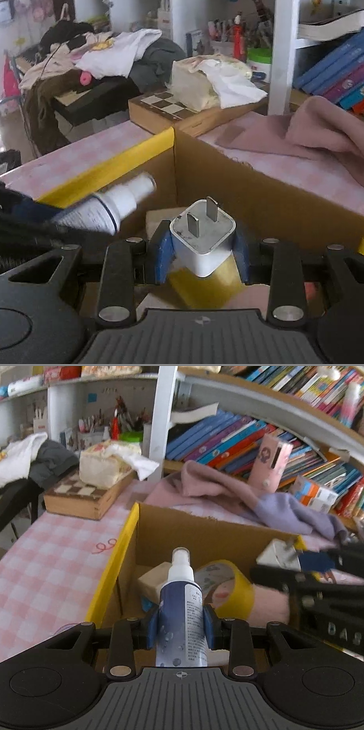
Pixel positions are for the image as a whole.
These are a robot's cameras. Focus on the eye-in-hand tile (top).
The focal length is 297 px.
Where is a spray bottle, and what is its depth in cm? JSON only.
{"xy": [112, 205], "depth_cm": 19.1}
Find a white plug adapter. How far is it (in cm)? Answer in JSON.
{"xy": [203, 236], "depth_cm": 12.1}
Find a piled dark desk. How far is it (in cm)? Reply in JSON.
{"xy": [92, 83], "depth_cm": 70.4}
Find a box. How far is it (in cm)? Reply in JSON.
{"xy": [116, 166], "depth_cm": 27.6}
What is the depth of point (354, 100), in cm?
51.5
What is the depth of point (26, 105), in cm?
76.1
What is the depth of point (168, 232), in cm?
11.9
